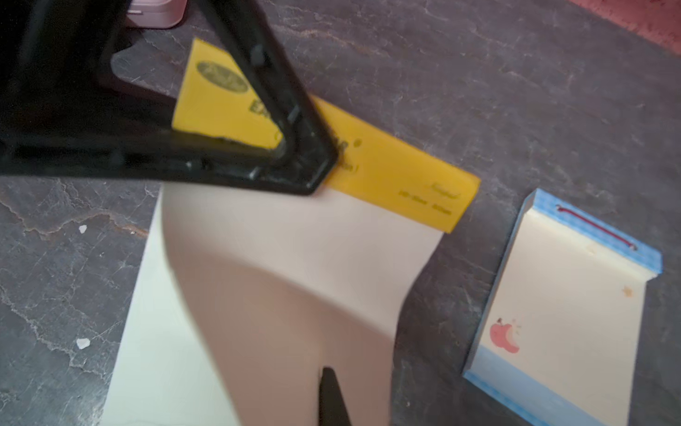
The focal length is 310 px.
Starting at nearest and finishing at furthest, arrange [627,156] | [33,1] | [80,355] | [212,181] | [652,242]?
[33,1]
[212,181]
[80,355]
[652,242]
[627,156]

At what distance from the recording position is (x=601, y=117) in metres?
0.33

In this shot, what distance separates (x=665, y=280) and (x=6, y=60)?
1.238 ft

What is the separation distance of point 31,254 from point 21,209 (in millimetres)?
40

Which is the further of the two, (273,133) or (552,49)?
(552,49)

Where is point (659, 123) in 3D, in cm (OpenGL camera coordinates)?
(31.1, 8.2, -33.5)

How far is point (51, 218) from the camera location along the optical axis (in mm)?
221

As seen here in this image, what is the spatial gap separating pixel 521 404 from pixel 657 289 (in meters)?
0.15

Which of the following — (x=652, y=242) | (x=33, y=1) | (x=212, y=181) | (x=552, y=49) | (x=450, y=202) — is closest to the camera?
(x=33, y=1)

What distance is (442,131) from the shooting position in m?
0.30

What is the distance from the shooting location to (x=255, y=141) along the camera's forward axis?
0.08 metres

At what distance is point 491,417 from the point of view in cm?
20.5

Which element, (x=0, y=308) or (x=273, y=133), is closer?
(x=273, y=133)

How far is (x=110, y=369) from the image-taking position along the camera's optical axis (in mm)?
187

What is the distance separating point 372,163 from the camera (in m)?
0.09

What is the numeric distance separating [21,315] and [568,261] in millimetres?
388

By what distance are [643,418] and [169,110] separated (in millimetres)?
312

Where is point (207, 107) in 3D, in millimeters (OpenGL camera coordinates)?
(-31, 23, -69)

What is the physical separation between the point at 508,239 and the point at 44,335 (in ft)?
1.12

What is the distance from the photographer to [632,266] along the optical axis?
0.24 metres

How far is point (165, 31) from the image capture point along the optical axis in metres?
0.32

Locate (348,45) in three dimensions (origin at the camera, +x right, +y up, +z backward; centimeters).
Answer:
(0.7, 16.8, -33.8)

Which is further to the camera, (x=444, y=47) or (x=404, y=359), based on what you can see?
(x=444, y=47)
